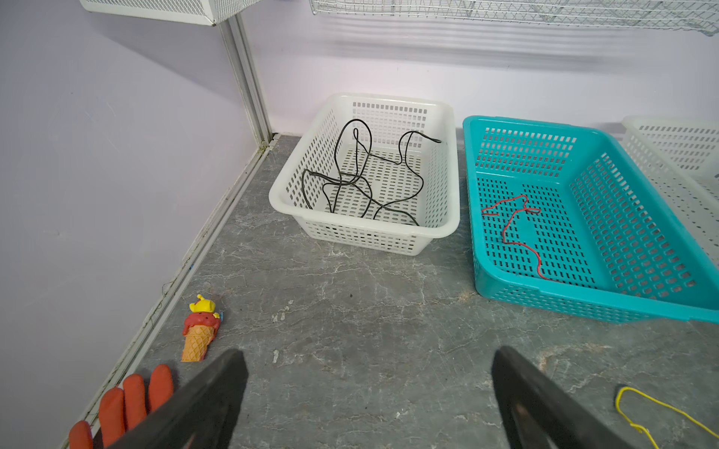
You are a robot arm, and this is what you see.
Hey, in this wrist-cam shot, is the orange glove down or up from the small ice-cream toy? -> Down
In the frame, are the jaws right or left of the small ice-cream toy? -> Right
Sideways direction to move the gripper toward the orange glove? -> Left
